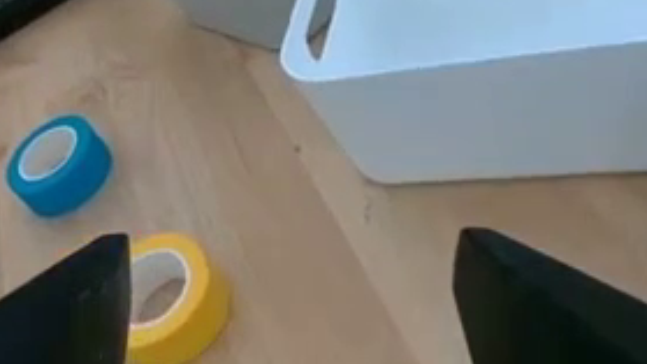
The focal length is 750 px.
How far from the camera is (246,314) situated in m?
0.353

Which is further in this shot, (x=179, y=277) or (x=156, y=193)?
(x=156, y=193)

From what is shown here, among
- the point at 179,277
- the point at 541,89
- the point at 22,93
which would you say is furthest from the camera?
the point at 22,93

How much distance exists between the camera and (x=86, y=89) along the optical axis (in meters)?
0.519

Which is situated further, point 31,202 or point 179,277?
point 31,202

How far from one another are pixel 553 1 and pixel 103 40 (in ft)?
1.062

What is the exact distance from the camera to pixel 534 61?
281 millimetres

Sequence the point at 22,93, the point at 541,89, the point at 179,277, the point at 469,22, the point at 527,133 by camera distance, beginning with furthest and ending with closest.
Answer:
the point at 22,93, the point at 469,22, the point at 179,277, the point at 527,133, the point at 541,89

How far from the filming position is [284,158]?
1.335ft

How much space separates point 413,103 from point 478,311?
21.8 cm

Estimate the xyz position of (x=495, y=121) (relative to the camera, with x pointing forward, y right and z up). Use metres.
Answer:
(0.315, 0.067, 0.025)

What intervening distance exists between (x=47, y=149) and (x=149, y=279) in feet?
0.447

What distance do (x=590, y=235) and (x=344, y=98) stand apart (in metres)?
0.112

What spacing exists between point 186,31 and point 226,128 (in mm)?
116

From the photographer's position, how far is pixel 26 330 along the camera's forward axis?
70 mm

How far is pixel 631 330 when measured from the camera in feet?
0.257

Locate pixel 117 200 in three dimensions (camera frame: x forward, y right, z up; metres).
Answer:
(0.433, -0.122, -0.011)

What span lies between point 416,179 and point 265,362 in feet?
0.358

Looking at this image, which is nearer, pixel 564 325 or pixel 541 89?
pixel 564 325

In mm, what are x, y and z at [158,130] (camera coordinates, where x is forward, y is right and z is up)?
(459, -104, 32)

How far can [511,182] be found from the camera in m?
0.349

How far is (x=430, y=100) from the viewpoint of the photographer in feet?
1.019

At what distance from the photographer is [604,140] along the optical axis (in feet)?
1.029
